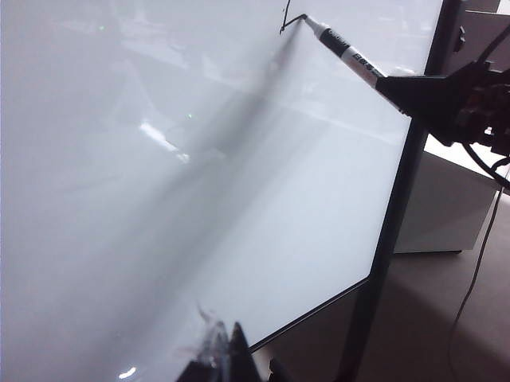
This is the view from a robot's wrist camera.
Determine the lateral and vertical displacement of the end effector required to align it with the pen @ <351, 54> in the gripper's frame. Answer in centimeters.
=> right 8.5 cm, up 3.0 cm
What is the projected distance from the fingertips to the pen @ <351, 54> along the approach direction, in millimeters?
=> 275 mm
